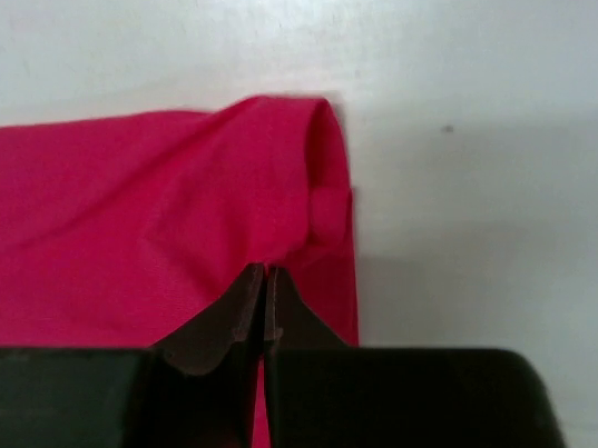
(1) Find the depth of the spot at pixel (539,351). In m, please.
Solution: 0.174
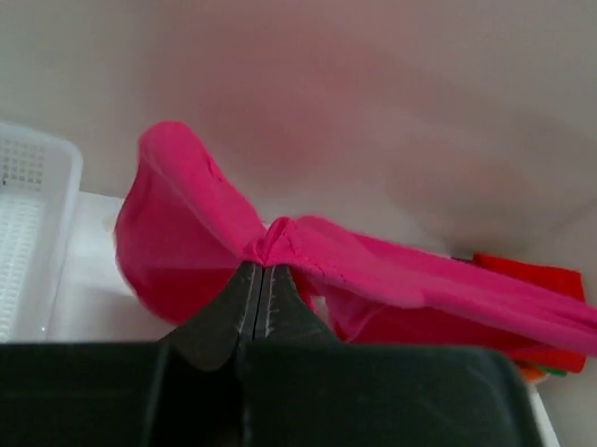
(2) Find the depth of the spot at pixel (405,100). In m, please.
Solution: 0.610
